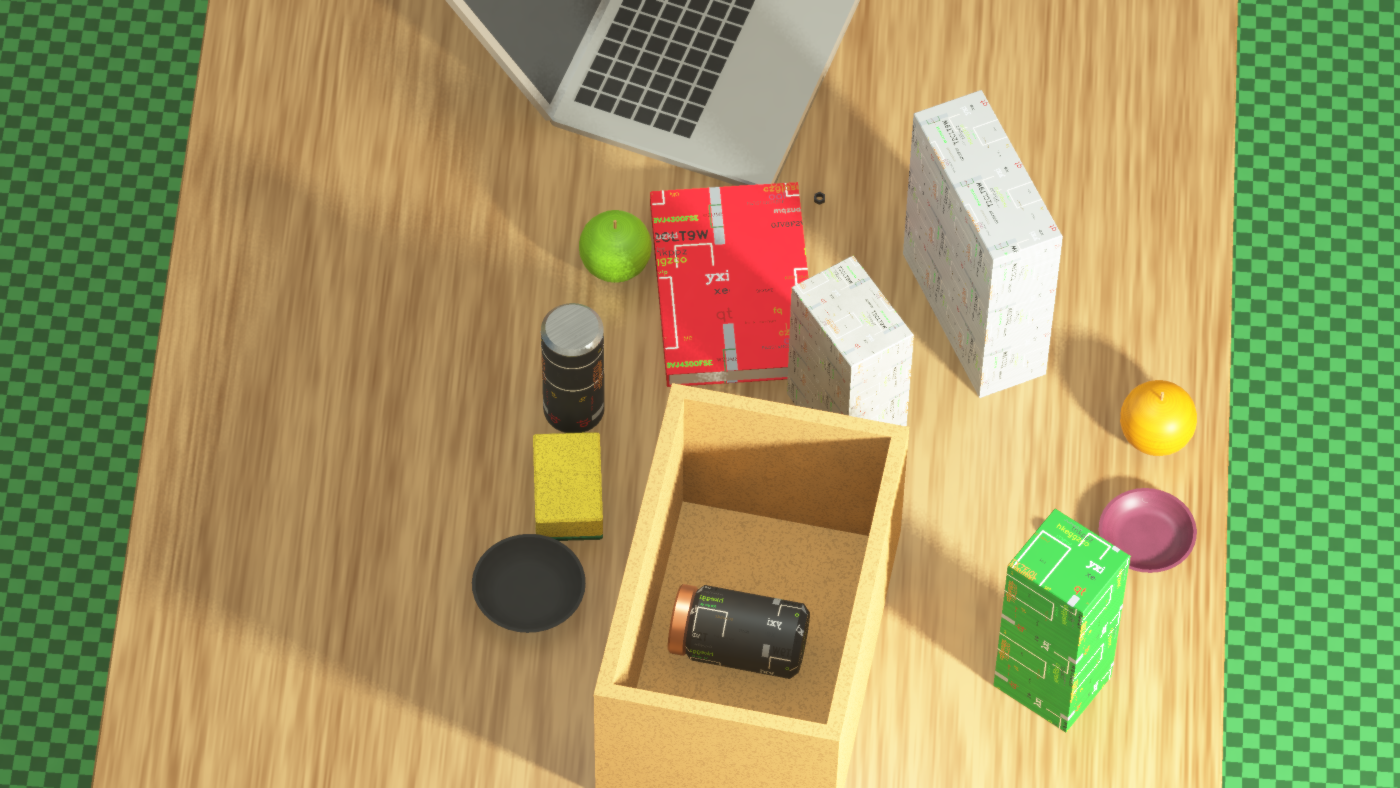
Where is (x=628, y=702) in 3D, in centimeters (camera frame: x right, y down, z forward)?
(-5.7, 24.6, 416.8)

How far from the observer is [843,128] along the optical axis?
15.314ft

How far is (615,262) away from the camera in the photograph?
14.881ft

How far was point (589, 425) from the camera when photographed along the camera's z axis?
4.487 meters

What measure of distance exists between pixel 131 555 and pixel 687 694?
491 millimetres

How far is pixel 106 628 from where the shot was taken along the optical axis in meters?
5.326

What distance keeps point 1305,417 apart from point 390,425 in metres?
1.326

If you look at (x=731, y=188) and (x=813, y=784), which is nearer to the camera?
(x=813, y=784)

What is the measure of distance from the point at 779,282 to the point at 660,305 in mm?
106

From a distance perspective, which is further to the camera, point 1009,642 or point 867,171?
point 867,171

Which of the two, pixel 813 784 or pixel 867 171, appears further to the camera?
pixel 867 171

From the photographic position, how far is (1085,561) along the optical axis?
4198 mm

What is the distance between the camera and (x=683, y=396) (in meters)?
4.317

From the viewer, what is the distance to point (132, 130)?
18.541 ft

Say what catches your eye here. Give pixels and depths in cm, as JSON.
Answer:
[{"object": "jar", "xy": [739, 630], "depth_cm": 432.3}, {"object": "can", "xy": [573, 368], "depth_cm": 440.1}]

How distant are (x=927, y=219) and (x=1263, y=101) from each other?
4.210ft

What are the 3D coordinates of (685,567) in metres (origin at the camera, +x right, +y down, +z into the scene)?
(-0.012, 0.147, 4.424)

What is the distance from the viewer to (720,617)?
4.326m
